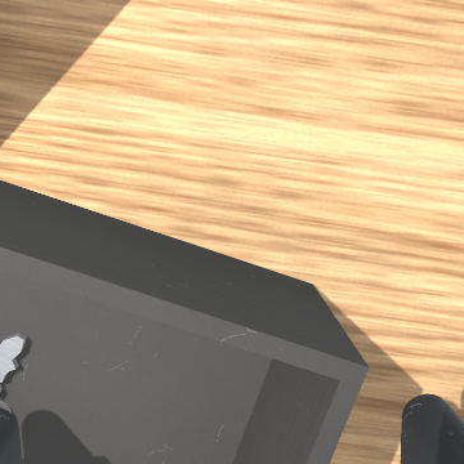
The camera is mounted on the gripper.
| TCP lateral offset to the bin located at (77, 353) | 3.3 centimeters left |
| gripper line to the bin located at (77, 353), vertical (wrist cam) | 1.7 centimeters up |
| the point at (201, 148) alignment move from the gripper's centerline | 0.2 centimeters left, 6.7 centimeters up |
